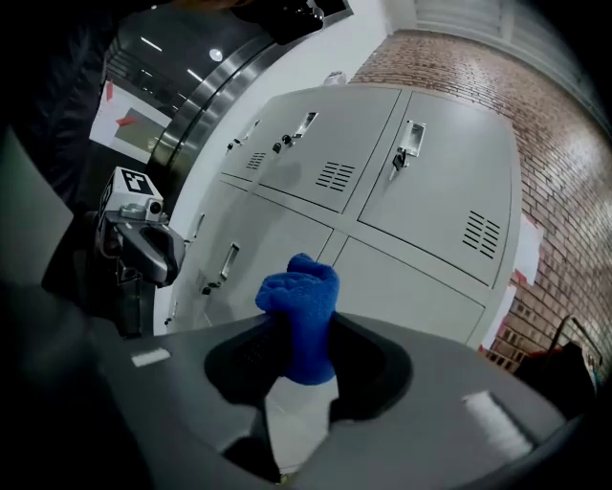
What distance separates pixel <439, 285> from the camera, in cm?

Its depth is about 17.2 cm.

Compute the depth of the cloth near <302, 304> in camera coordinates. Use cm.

Maybe 9.3 cm.

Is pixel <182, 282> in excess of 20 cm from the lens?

Yes

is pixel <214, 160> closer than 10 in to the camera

No

